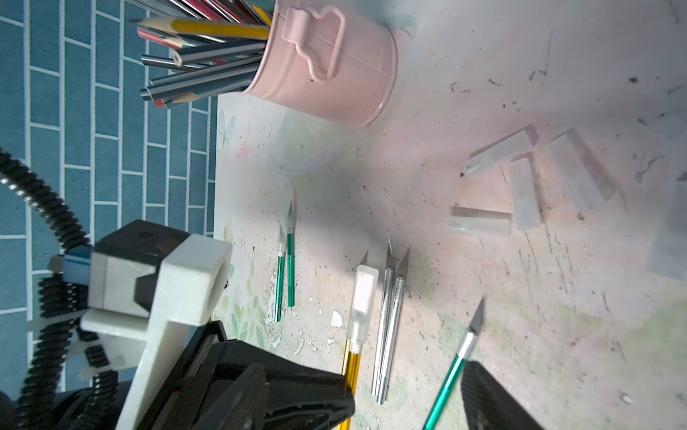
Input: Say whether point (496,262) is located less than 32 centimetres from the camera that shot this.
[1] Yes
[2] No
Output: 1
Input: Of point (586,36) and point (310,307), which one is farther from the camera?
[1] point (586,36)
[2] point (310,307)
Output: 2
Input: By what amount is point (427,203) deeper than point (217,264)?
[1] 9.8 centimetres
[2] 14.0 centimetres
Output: 1
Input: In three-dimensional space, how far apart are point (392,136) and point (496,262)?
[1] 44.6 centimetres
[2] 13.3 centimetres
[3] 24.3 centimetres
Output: 2
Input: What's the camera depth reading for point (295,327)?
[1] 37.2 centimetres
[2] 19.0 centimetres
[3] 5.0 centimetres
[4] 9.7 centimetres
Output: 1
